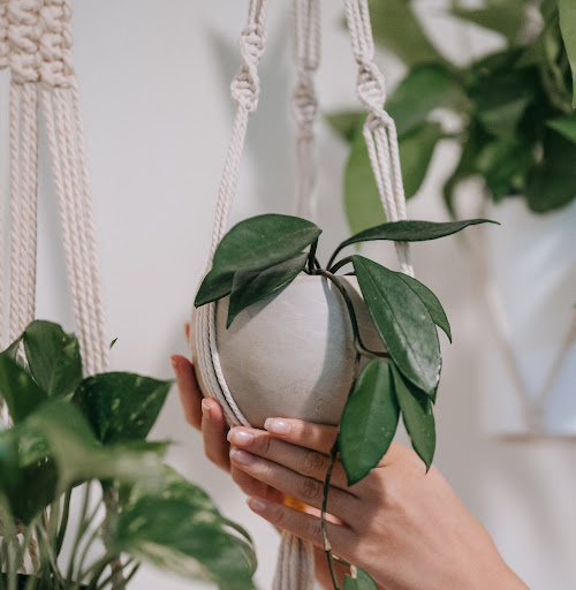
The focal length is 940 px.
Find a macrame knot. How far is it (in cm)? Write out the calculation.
Position in the image: (249, 67)
Opposite edges: (244, 107), (255, 24)
Size in pixels = sqrt((255 - 244)^2 + (107 - 24)^2) = 84 px
Real size ≈ 4.7 cm
Depth = focal length * real size / size in pixels = 940 * 4.7 / 84 = 52.6 cm
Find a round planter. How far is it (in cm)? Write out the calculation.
Position in the image: (293, 350)
Opposite edges: (203, 390), (364, 304)
Size in pixels = sqrt((364 - 203)^2 + (390 - 304)^2) = 183 px
Real size ≈ 9.5 cm
Depth = focal length * real size / size in pixels = 940 * 9.5 / 183 = 48.8 cm
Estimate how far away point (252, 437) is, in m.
0.499
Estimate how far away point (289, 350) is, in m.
0.484
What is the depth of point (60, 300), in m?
0.702
